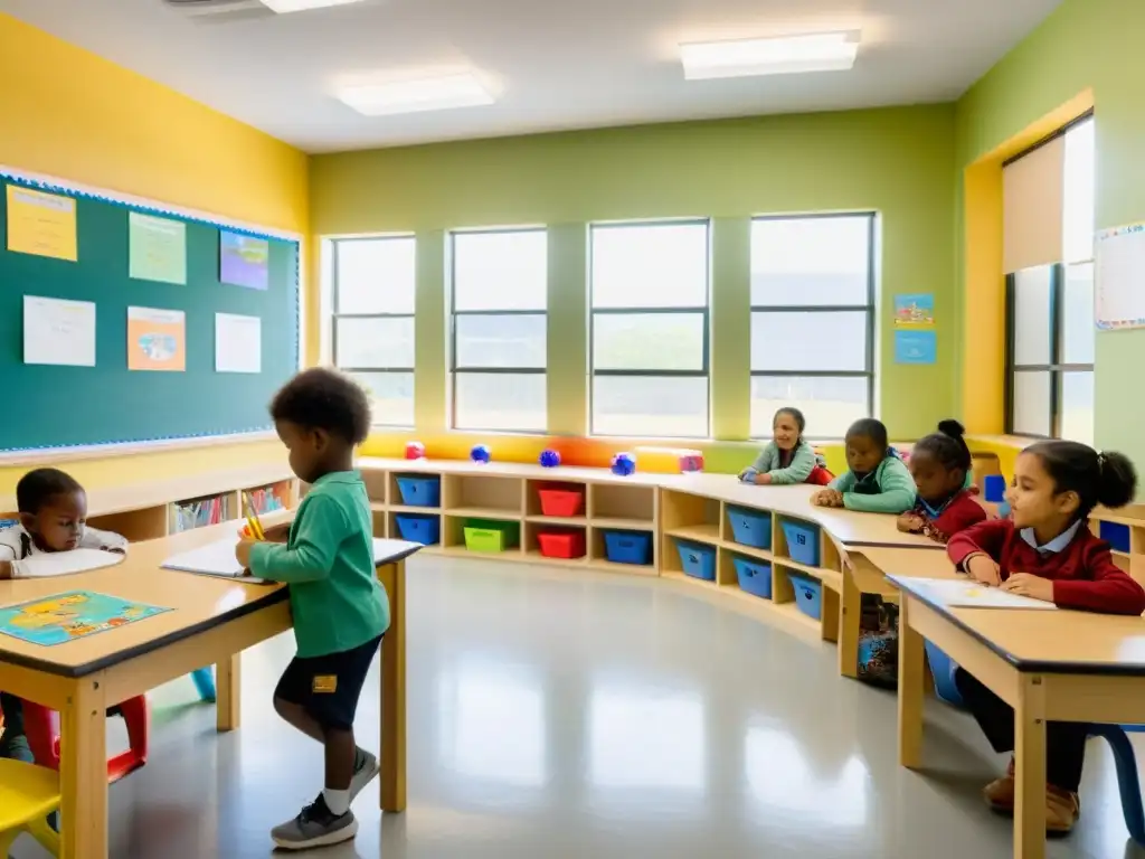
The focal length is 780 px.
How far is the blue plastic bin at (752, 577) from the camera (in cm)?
464.1
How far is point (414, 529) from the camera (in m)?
5.863
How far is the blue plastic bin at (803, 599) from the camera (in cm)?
422.3
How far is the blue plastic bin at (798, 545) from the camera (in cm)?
419.1
